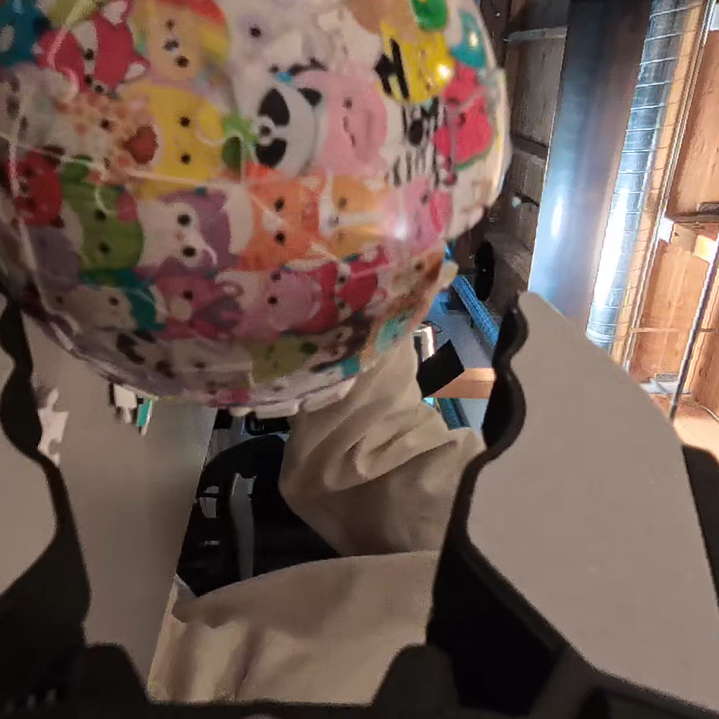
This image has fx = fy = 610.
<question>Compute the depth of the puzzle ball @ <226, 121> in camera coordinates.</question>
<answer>Roughly 3.6 in.</answer>
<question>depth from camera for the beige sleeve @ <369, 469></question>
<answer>17.8 in from the camera.</answer>
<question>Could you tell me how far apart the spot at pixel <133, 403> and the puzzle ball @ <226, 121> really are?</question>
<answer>Best guess: 8.5 in.</answer>
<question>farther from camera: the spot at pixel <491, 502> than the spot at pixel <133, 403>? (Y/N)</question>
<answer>N</answer>
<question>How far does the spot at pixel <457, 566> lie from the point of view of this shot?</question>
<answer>The depth is 2.9 in.</answer>
